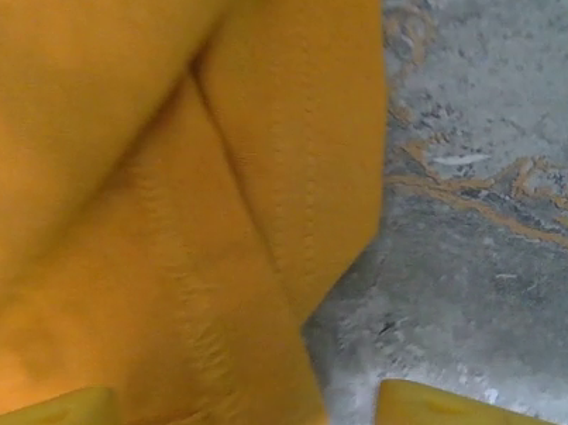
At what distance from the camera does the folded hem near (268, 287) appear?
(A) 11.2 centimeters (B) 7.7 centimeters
A
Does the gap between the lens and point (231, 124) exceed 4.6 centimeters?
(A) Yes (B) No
A
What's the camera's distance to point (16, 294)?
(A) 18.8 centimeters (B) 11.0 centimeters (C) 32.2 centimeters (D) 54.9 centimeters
B
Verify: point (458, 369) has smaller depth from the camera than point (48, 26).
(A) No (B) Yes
A
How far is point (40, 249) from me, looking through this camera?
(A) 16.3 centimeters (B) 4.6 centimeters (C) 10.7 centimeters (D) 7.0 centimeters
C
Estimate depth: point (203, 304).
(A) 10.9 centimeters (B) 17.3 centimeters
A
